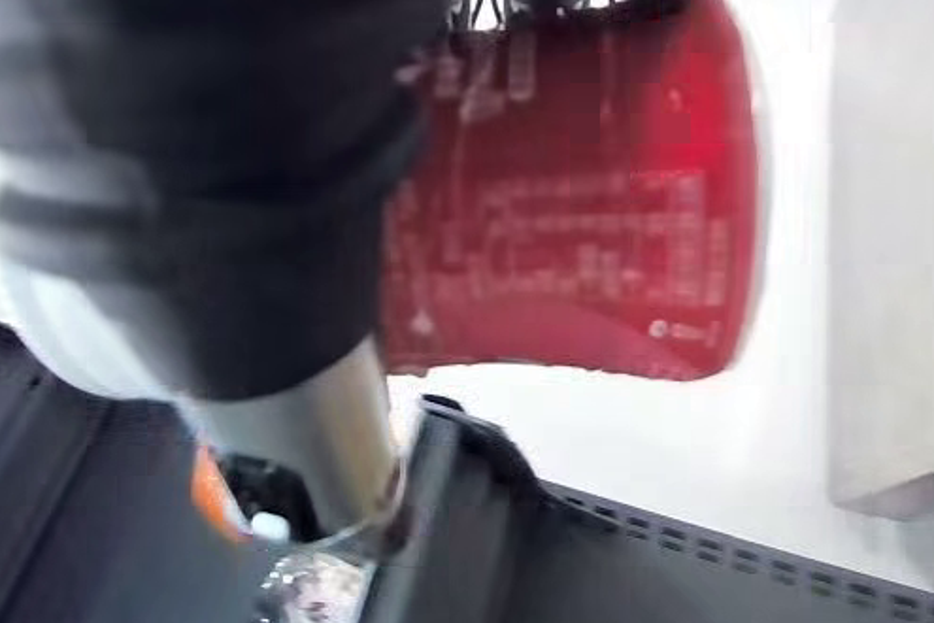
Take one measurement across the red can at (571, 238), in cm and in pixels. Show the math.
Physical size ≈ 5.6 cm
Opposite edges: (569, 365), (577, 4)
Apparent size = sqrt((577 - 569)^2 + (365 - 4)^2) = 361 px
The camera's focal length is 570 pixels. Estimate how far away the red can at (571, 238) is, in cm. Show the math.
Distance = focal length * physical size / apparent size = 570 * 5.6 / 361 = 8.8 cm
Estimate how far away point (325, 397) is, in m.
0.073
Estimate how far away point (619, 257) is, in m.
0.082
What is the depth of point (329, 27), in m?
0.051
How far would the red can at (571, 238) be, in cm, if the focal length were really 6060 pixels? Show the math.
Distance = focal length * physical size / apparent size = 6060 * 5.6 / 361 = 94.0 cm
